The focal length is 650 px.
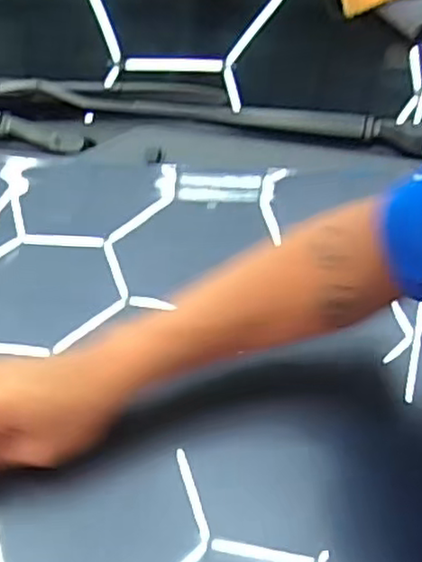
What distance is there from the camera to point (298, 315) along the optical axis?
0.457m

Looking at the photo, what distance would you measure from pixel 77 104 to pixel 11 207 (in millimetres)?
999

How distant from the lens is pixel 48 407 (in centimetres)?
41.9

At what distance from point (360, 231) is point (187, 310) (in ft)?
0.424

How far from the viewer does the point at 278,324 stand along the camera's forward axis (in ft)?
1.500

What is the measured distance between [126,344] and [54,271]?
150.8cm

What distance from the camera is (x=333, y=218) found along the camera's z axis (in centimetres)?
46.0

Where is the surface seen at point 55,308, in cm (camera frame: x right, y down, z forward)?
(-46.6, 8.9, 194.5)

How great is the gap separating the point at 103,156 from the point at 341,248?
395 millimetres

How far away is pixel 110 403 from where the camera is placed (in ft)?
1.432

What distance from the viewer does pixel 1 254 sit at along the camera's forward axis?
179.5 centimetres

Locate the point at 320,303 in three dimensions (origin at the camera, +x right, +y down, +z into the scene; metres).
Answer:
(0.076, 0.018, 0.455)

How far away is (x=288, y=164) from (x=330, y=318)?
1.091 feet

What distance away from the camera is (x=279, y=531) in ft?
3.895

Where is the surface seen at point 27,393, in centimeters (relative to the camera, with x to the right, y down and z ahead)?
(-12.0, 7.4, 41.5)

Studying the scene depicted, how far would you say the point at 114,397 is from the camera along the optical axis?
437mm

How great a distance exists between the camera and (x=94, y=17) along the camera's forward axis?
2381 millimetres

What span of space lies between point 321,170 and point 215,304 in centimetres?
36.5
